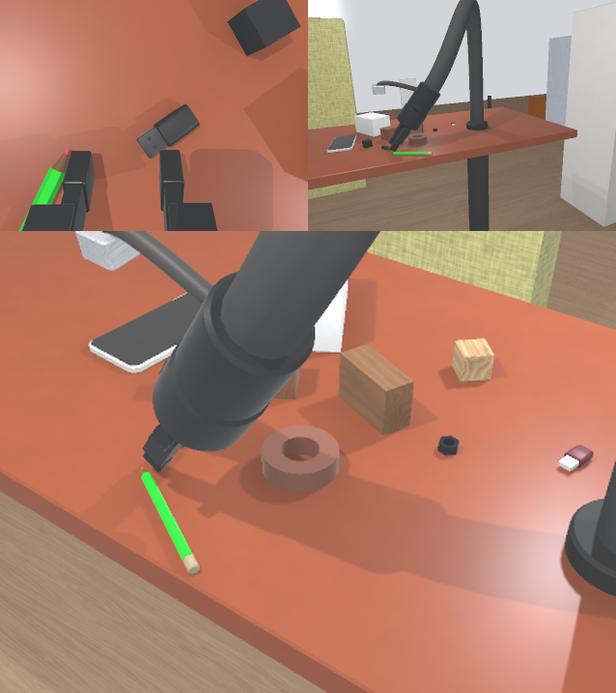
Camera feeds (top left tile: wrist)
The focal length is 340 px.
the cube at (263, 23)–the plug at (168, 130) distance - 7.3 cm.
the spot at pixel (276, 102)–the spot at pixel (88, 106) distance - 10.7 cm.
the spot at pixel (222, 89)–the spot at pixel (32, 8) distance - 11.1 cm.
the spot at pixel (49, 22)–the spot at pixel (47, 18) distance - 0.2 cm.
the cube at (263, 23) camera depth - 17.3 cm.
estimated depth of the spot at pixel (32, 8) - 17.5 cm.
